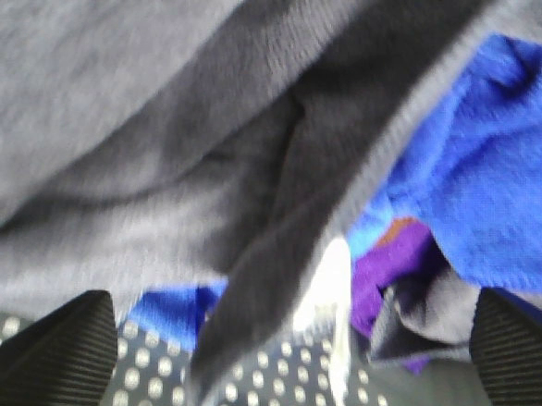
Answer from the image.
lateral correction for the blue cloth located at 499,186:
right
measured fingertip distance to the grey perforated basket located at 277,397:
0.108 m
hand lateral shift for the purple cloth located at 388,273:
right by 0.045 m
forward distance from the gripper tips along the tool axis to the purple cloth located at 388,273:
0.082 m
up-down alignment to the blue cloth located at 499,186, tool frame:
up by 0.026 m
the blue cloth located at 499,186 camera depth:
0.144 m
